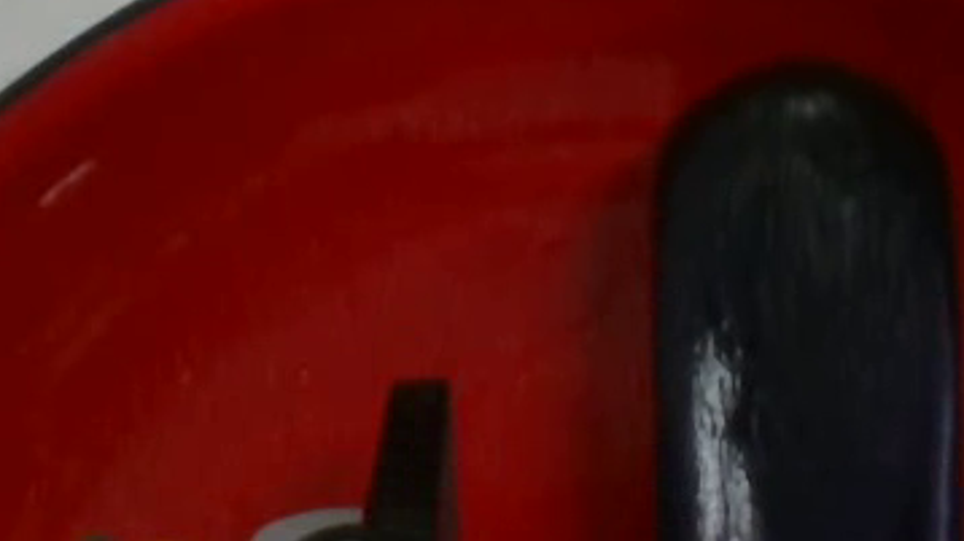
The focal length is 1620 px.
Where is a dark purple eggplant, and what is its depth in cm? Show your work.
Location: (806, 335)
Opposite edges: (658, 375), (959, 375)
Apparent size = 959 - 658 = 301 px
Actual size ~ 3.5 cm
Distance from the camera = focal length * actual size / apparent size = 1620 * 3.5 / 301 = 18.8 cm
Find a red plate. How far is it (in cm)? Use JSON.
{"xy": [224, 230], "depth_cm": 23.2}
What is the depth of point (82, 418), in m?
0.228
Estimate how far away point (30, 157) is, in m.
0.217
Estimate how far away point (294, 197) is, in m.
0.233
